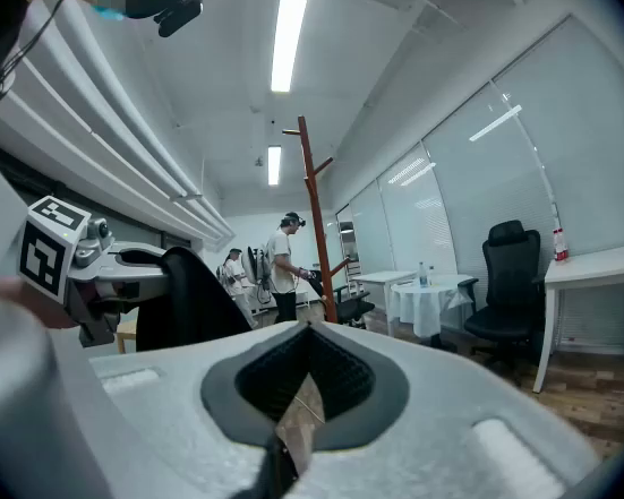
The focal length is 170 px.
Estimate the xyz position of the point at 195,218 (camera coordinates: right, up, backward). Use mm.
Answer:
(-2064, 522, -2641)

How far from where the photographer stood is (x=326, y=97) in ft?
6.80

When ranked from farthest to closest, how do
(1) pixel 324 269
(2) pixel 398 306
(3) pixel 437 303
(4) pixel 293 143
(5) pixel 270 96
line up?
(4) pixel 293 143, (5) pixel 270 96, (2) pixel 398 306, (3) pixel 437 303, (1) pixel 324 269

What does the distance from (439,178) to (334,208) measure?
3.20 metres

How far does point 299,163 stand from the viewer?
378.2 centimetres

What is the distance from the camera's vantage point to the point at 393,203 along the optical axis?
2.56 m

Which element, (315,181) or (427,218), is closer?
(315,181)

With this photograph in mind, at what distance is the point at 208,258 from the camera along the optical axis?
3.42 m

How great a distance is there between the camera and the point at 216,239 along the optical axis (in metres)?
4.07

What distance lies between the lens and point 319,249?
0.62 meters

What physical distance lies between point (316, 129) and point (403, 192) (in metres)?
1.96

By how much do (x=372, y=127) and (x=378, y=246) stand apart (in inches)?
87.32

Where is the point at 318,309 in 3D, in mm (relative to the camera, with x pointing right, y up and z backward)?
(163, -1420, -3946)

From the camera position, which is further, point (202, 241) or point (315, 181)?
point (202, 241)

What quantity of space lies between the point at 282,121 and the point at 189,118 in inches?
58.66

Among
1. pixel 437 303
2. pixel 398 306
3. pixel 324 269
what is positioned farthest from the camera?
pixel 398 306

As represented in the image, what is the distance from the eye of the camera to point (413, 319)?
129.6 cm

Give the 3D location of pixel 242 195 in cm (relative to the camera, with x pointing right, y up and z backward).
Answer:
(-191.3, 149.6, -438.9)

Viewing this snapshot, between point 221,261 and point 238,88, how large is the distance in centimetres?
377.4

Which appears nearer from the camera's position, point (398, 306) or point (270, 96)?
point (398, 306)

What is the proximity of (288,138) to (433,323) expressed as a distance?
3.54 metres

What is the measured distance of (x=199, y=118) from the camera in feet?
6.04

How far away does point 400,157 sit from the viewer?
221.7cm
